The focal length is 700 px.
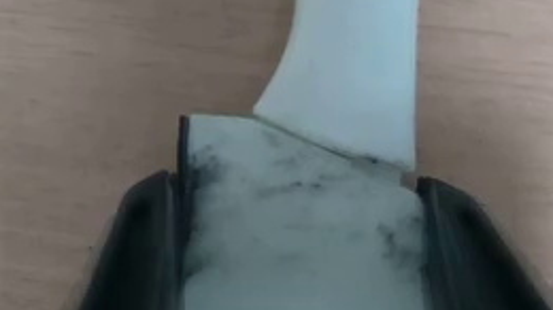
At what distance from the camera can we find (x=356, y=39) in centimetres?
14.0

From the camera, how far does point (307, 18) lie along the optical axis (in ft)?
0.459

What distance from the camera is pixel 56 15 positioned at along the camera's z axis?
0.151 meters

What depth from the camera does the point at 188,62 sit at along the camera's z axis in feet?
0.495

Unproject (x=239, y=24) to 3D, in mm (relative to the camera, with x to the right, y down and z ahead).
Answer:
(-8, -28, 153)

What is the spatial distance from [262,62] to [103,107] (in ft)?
0.116

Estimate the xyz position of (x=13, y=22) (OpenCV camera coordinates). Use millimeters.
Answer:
(-57, -29, 150)

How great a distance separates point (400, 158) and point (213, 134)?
0.120ft

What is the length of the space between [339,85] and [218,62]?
0.029m

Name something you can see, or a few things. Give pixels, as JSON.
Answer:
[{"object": "white knife", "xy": [315, 298]}]

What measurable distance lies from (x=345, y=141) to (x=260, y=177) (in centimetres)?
1.9

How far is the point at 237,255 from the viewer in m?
0.119

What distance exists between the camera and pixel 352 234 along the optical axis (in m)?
0.124

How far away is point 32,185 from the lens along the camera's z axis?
0.467 feet

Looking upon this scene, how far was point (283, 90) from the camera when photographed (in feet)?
0.444
